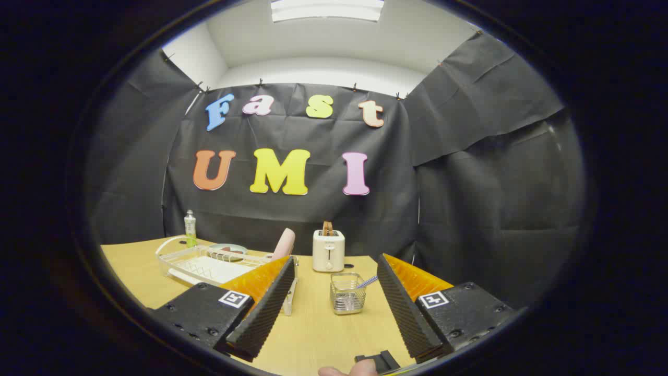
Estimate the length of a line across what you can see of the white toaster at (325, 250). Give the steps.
Physical size ≈ 11.7 cm
Edges: (312, 250), (344, 251)
Size in pixels = √((344 − 312)² + (251 − 250)²) = 32 px
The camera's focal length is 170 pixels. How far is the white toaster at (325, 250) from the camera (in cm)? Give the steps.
Depth = focal length × physical size / size in pixels = 170 × 11.7 / 32 = 62.2 cm
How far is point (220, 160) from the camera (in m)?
0.825
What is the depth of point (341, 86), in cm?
106.3
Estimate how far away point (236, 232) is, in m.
0.799
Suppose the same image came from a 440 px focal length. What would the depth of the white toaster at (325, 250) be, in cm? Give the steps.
Depth = focal length × physical size / size in pixels = 440 × 11.7 / 32 = 160.9 cm
